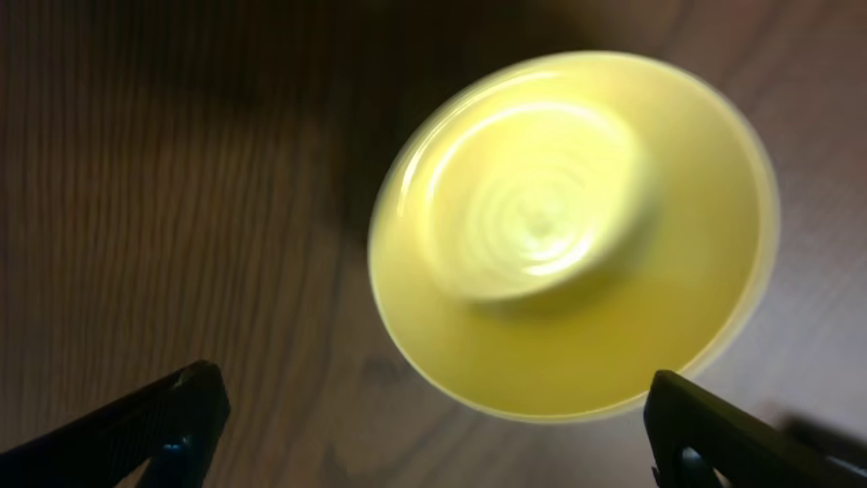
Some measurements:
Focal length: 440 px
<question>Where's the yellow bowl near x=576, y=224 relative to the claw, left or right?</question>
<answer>right</answer>
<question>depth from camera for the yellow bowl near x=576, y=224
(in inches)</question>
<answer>6.8 inches</answer>
